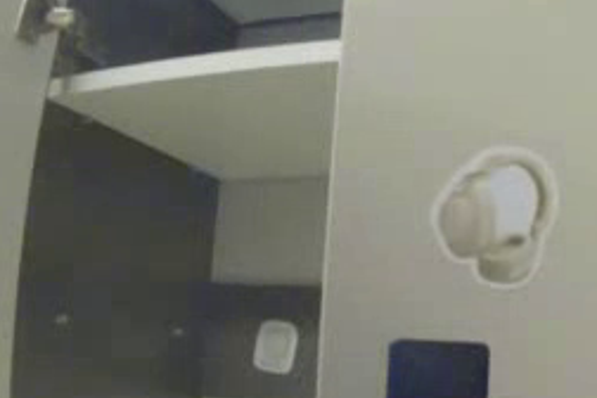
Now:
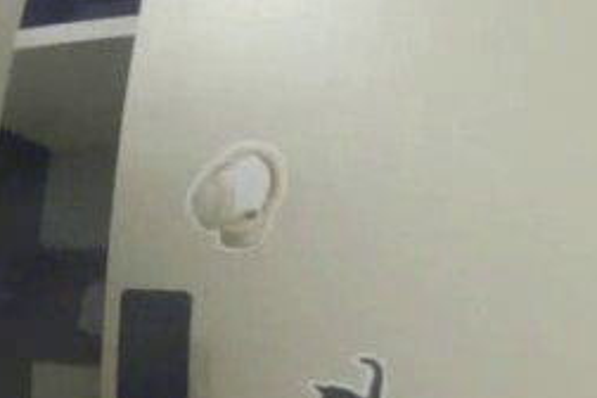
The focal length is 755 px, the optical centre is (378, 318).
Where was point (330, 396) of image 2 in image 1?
out of view
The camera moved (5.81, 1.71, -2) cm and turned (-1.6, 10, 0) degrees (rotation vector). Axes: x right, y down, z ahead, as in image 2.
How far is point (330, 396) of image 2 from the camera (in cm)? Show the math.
Match in image 1: out of view, so can't triangulate
Depth by eye ≈ 35.1 cm
